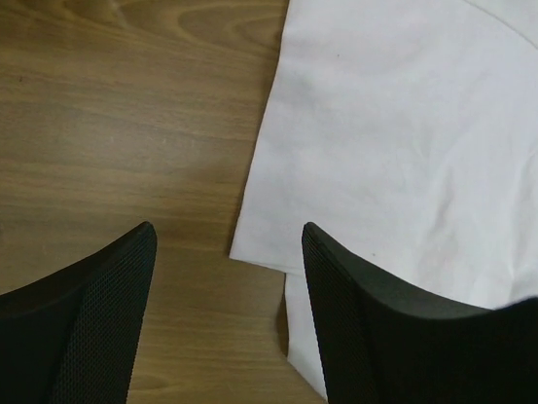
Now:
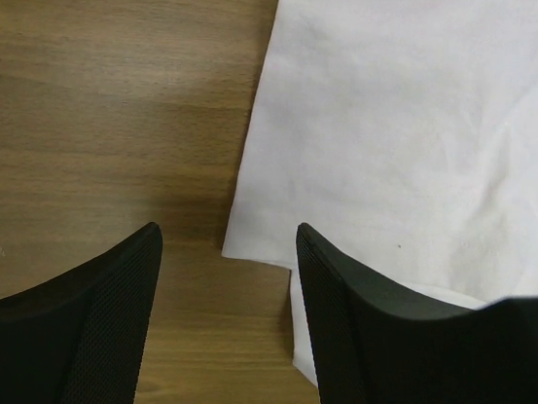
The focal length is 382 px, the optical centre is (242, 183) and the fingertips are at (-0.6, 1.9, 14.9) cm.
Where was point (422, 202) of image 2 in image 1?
[390, 219]
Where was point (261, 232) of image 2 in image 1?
[262, 238]
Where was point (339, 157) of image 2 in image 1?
[323, 179]
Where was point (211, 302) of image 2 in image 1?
[218, 301]
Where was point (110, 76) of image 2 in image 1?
[149, 111]
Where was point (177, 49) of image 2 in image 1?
[202, 94]
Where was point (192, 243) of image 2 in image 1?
[204, 248]
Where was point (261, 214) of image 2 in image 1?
[262, 224]
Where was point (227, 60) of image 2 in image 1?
[238, 104]
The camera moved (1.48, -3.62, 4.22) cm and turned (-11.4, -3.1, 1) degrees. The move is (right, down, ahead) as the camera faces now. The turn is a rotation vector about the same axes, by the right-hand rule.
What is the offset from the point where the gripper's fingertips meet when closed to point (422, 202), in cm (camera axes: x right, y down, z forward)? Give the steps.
In image 1: (390, 219)
Lens distortion: small
Corrected for the turn = (390, 219) rotated by (11.4, 3.1, -1) degrees = (415, 140)
Parallax in y = 140 - 202 = -62 px
Pixels from centre = 140 - 183 = -43 px
Depth = (focal length * move down - pixels from centre * move ahead) / parallax = (382 * (-3.62) - (-43) * 4.22) / (-62) = (-1382.84 - (-181.46)) / (-62) = -1201.38 / (-62) = 19.4 cm
Right of the camera = (x - centre x) * depth / focal length = (422 - 242) * 19.4 / 382 = 9.1 cm
Down from the camera = (y - centre y) * depth / focal length = (202 - 183) * 19.4 / 382 = 1.0 cm
From the fingertips = (right, down, depth) - fingertips = (9.1, 1.0, 19.4) - (-0.6, 1.9, 14.9) = (9.7, -0.9, 4.5) cm
Between the fingers? no
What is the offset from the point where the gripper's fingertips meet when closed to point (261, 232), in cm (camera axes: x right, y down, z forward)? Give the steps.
In image 1: (262, 238)
Lens distortion: small
Corrected for the turn = (262, 238) rotated by (11.4, 3.1, -1) degrees = (283, 161)
Parallax in y = 161 - 232 = -71 px
Pixels from centre = 161 - 183 = -22 px
Depth = (focal length * move down - pixels from centre * move ahead) / parallax = (382 * (-3.62) - (-22) * 4.22) / (-71) = (-1382.84 - (-92.84)) / (-71) = -1290 / (-71) = 18.2 cm
Right of the camera = (x - centre x) * depth / focal length = (261 - 242) * 18.2 / 382 = 0.9 cm
Down from the camera = (y - centre y) * depth / focal length = (232 - 183) * 18.2 / 382 = 2.3 cm
From the fingertips = (right, down, depth) - fingertips = (0.9, 2.3, 18.2) - (-0.6, 1.9, 14.9) = (1.5, 0.4, 3.3) cm
Between the fingers? no
